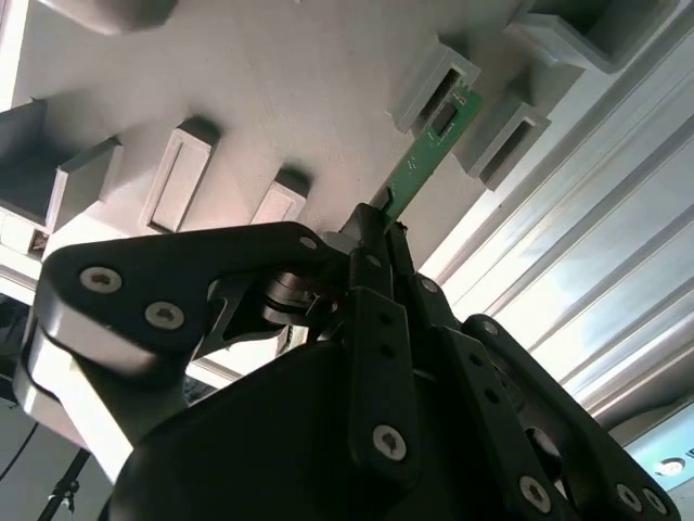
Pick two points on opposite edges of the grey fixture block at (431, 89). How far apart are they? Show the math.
Actual size ≈ 3.5 cm
Opposite edges: (401, 132), (458, 53)
Size in the image = √((458 - 401)² + (132 - 53)²) = 97 px
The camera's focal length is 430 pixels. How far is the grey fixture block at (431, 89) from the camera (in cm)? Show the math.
Depth = focal length · actual size / size in the image = 430 · 3.5 / 97 = 15.5 cm
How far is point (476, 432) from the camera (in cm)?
7.6
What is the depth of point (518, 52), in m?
0.175
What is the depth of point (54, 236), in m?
0.234
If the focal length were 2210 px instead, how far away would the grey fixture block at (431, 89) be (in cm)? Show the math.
Depth = focal length · actual size / size in the image = 2210 · 3.5 / 97 = 79.7 cm
